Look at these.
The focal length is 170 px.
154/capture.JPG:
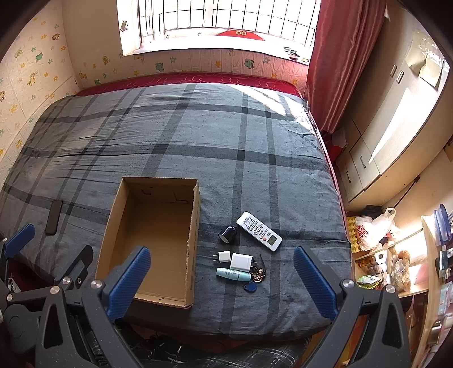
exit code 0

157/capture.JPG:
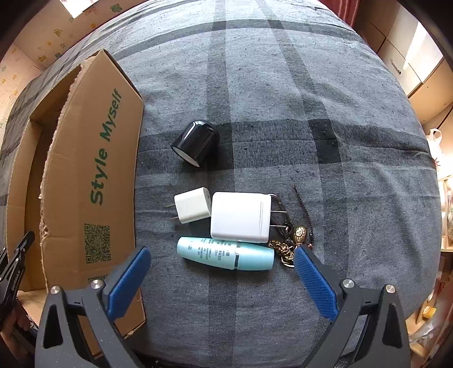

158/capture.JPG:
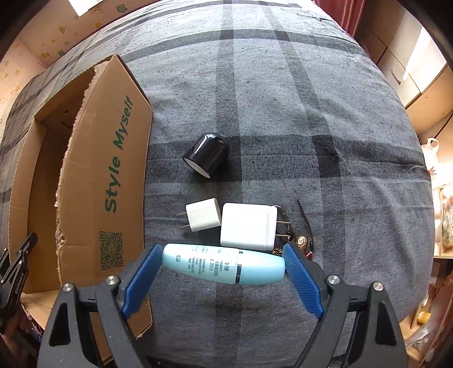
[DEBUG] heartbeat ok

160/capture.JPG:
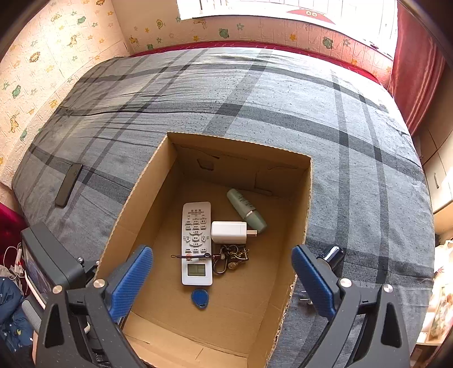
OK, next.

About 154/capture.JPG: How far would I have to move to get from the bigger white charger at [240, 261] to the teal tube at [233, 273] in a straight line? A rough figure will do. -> 38 millimetres
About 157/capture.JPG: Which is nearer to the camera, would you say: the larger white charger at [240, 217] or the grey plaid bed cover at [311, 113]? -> The larger white charger
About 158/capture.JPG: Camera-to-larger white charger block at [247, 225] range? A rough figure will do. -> 154 millimetres
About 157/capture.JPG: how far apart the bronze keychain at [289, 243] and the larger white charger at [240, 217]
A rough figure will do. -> 55 millimetres
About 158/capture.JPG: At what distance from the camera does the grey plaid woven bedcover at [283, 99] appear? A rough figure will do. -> 193 millimetres
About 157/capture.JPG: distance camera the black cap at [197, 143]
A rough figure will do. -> 153 millimetres
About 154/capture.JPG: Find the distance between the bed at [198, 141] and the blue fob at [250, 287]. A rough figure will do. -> 537 millimetres
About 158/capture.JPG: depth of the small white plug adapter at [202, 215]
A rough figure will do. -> 161 millimetres
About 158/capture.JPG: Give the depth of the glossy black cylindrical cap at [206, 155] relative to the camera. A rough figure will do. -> 164 millimetres
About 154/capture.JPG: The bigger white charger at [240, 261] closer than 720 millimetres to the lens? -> Yes
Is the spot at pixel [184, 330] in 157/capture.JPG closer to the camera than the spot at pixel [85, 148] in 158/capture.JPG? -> No
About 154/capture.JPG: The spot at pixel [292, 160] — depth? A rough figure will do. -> 620 millimetres
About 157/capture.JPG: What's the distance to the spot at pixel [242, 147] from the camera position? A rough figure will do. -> 173 millimetres
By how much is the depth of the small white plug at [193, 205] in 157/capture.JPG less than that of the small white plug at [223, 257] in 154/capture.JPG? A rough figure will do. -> 271 millimetres
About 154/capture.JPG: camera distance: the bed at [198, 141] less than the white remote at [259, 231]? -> No
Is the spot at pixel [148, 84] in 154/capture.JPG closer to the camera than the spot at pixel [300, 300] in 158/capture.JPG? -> No
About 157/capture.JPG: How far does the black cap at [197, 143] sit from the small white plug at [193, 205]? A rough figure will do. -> 56 millimetres
